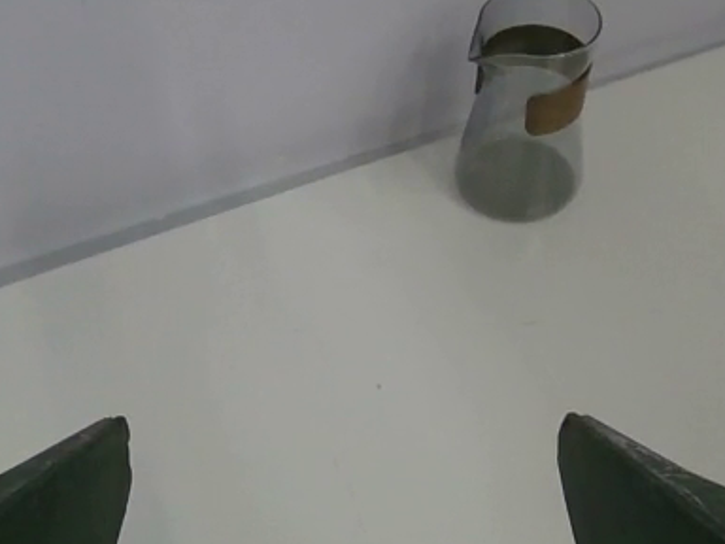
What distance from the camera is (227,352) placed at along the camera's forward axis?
471 mm

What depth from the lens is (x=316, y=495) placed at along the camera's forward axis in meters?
0.41

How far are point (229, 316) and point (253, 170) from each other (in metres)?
0.13

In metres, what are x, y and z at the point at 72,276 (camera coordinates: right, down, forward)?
(-0.205, 0.004, 0.519)

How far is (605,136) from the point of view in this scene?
1.869 feet

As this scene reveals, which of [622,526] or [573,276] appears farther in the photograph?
[573,276]

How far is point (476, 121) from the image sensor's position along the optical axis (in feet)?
1.65

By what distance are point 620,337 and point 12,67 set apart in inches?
15.67

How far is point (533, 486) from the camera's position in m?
0.40

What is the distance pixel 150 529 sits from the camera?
0.40 meters

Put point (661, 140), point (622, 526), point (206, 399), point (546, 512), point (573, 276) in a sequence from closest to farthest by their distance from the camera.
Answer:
point (622, 526), point (546, 512), point (206, 399), point (573, 276), point (661, 140)

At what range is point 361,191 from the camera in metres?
0.55

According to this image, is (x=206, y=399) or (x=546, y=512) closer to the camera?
(x=546, y=512)

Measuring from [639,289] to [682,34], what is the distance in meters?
0.25

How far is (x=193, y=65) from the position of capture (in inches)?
18.78

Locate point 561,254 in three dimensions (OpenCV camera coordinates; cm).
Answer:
(13.4, -1.1, 50.3)

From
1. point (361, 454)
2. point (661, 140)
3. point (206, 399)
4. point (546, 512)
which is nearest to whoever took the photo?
point (546, 512)

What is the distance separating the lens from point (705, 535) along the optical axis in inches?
3.41

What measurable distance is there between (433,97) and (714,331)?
0.26 metres

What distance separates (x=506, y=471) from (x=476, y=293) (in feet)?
0.41

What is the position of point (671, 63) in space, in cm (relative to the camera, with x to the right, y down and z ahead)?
(25.1, -16.8, 61.8)

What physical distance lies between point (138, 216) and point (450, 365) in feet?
0.85

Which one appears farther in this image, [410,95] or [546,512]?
[410,95]
